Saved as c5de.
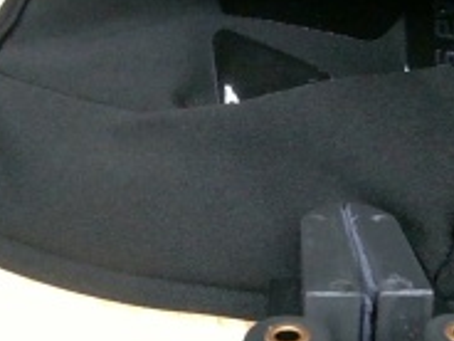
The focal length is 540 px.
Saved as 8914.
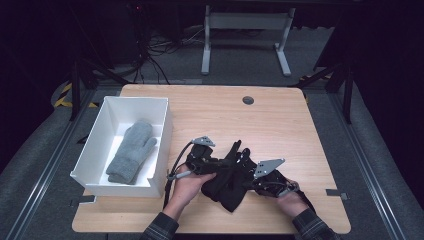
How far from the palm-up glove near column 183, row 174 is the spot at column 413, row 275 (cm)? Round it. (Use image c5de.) 6 cm
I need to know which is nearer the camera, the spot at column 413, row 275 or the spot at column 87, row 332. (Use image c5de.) The spot at column 413, row 275
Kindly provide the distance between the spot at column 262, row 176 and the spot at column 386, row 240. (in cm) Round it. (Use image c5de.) 4 cm
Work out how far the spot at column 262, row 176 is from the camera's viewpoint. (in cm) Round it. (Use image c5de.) 12 cm
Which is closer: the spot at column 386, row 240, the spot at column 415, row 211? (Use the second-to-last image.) The spot at column 386, row 240
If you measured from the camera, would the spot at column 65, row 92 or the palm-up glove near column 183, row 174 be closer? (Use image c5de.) The palm-up glove near column 183, row 174
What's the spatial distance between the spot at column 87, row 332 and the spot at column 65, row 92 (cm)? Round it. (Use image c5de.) 6 cm
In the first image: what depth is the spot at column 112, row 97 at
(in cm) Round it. 14 cm
